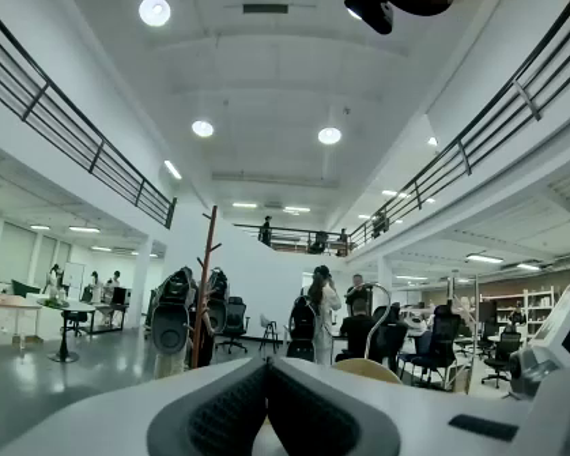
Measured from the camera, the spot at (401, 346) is 2.00 m away.
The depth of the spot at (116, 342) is 2.77 m.
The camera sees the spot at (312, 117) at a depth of 5.57 m.
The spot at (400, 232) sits 4.16 m from the camera.
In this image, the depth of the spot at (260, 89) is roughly 4.81 m.
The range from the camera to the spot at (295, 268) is 5.70 m.
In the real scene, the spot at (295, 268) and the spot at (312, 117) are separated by 4.26 m, point to point.
